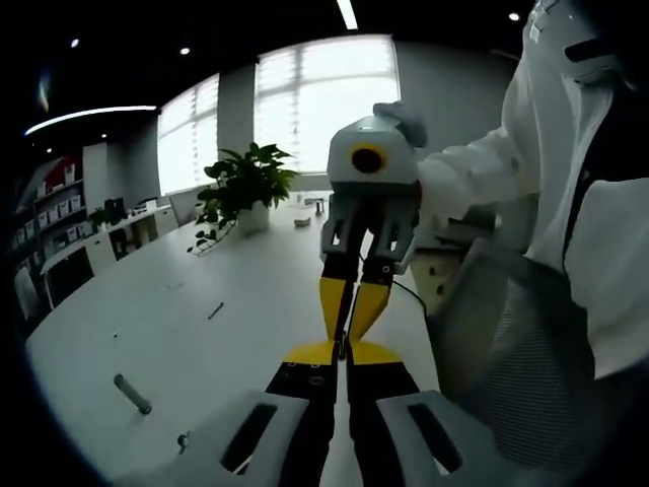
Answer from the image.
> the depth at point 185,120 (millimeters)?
2385 millimeters
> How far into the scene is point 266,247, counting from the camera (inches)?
26.3 inches
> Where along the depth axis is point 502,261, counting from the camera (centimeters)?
21.6 centimeters
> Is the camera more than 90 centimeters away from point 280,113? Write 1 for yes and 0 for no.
1
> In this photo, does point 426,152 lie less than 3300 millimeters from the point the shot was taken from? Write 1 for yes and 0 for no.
1
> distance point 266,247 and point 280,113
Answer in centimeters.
222.6 centimeters
